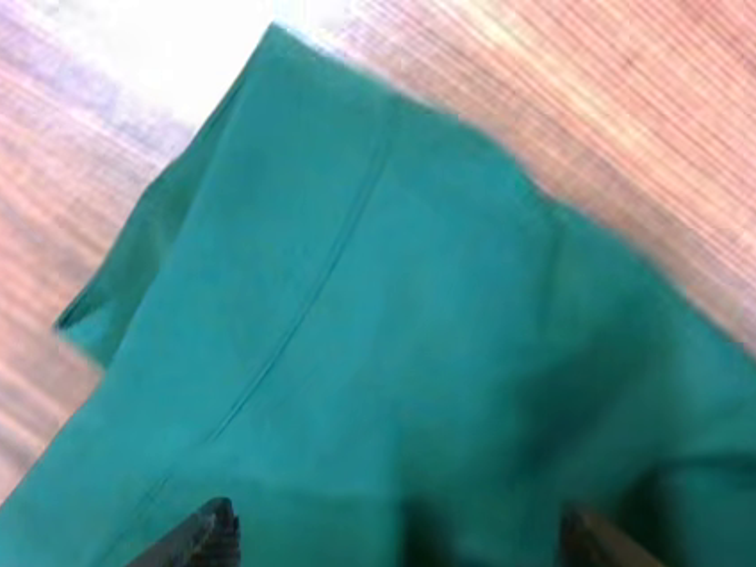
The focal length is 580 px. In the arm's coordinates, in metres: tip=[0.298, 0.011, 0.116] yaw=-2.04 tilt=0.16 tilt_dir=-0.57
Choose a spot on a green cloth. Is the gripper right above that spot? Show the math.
Green cloth: pixel (410, 364)
Where the gripper would land: (394, 317)
Gap right in the picture ≈ 0.006 m
Gap up in the picture ≈ -0.019 m
Picture right, in the arm's axes = (cos(yaw), sin(yaw)) = (cos(-2.04), sin(-2.04)) = (-0.452, -0.892)
Picture up, in the arm's axes = (-sin(yaw), cos(yaw)) = (0.892, -0.452)
Move = gap right × picture right + gap up × picture up = 0.006 × (-0.452, -0.892) + (-0.019) × (0.892, -0.452) = (-0.020, 0.003) m
Goal = tip + move = (0.298, 0.011) + (-0.020, 0.003) = (0.278, 0.014) m
Distance to move = √((-0.020)² + 0.003²) = 0.02022 m
Lined up (within 0.02 m)? 0.02022 ≥ 0.02, so no
